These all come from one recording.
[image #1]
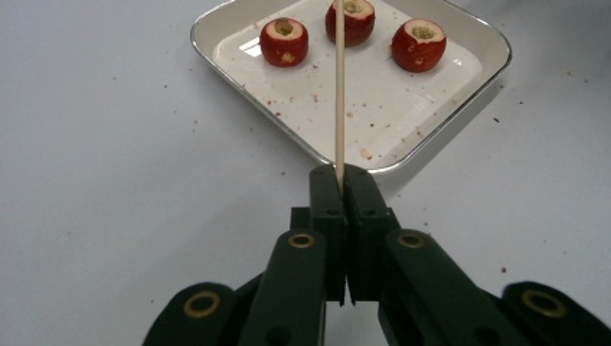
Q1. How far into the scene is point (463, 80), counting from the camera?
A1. About 19.1 centimeters.

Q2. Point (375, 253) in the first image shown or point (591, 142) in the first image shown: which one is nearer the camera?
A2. Point (375, 253) in the first image shown.

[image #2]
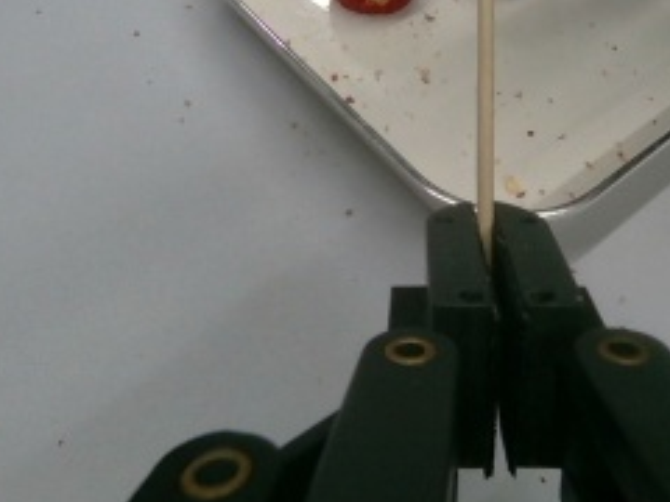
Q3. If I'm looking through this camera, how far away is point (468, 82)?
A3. About 17.1 centimeters.

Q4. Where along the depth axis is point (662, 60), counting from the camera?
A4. About 17.5 centimeters.

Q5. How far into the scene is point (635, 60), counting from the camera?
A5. About 17.5 centimeters.

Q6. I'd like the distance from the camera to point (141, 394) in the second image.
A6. About 13.3 centimeters.

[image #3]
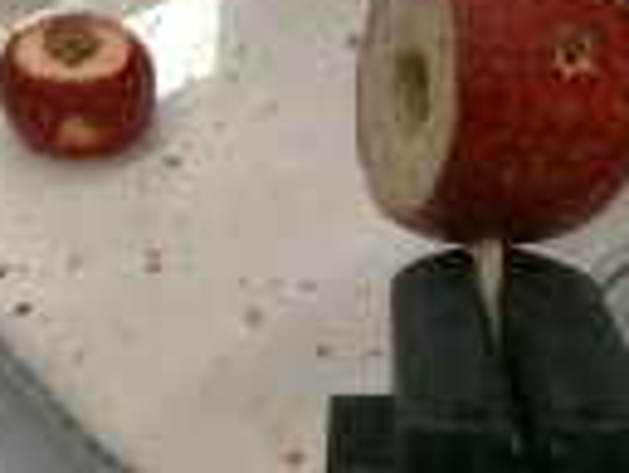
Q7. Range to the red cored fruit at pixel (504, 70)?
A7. About 7.9 centimeters.

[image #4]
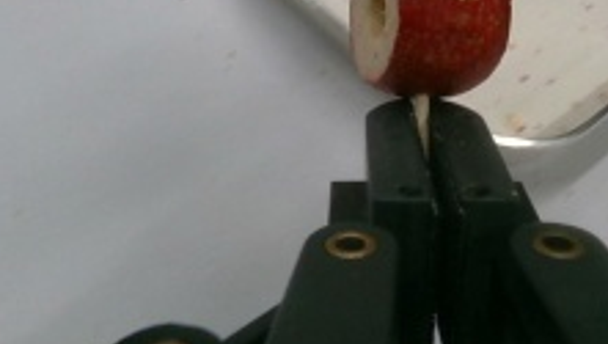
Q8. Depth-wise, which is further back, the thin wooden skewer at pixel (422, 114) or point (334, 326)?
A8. The thin wooden skewer at pixel (422, 114).

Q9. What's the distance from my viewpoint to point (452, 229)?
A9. About 7.7 centimeters.

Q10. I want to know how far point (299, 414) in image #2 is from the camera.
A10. About 12.9 centimeters.

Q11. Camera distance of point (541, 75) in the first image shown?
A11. About 19.9 centimeters.

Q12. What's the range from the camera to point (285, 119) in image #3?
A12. About 21.8 centimeters.

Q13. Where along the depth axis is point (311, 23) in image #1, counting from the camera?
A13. About 21.3 centimeters.

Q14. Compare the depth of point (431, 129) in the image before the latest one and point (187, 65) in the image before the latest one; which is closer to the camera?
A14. Point (431, 129) in the image before the latest one.

